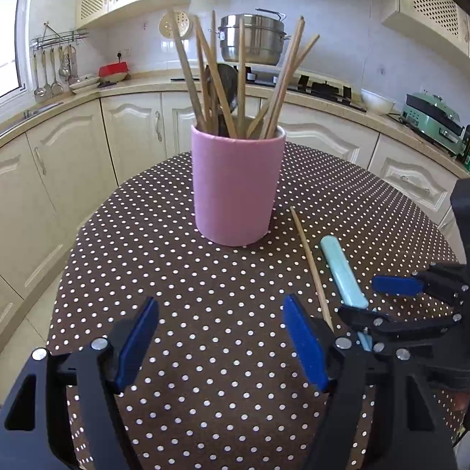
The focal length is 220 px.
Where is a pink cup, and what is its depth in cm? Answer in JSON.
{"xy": [235, 173], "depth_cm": 15.3}
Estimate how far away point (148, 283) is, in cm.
17.8
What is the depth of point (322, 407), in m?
0.109
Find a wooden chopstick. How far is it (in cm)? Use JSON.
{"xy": [325, 310], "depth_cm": 16.0}
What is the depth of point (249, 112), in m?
0.630
